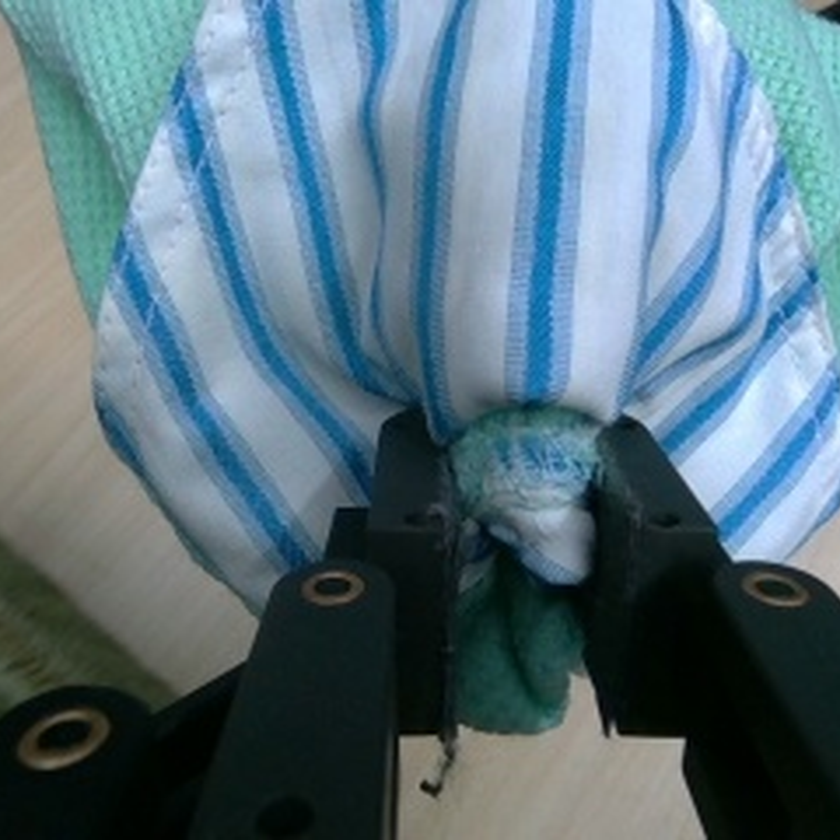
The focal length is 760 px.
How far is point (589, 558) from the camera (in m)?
0.09
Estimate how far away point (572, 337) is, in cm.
8.2
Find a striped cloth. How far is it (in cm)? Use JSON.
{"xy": [470, 225], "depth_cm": 8.0}
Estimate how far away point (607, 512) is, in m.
0.08
